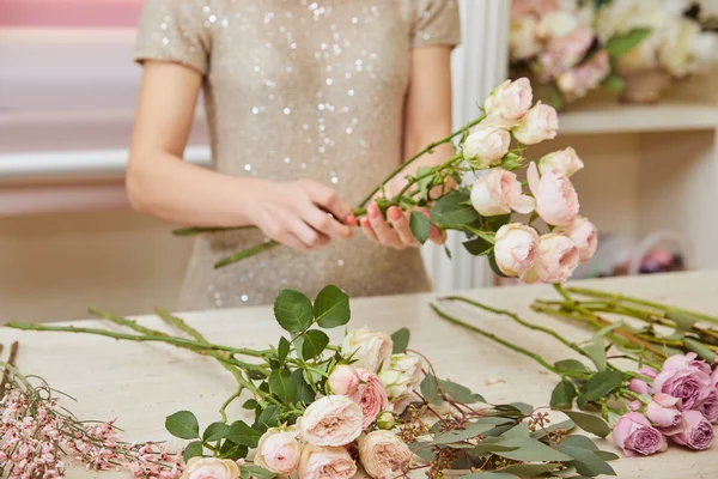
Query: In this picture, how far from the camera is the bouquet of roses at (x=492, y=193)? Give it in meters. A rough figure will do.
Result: 1.5
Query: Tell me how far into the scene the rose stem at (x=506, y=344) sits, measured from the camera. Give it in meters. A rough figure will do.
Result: 1.7
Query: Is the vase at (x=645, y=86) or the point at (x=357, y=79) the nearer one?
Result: point at (x=357, y=79)
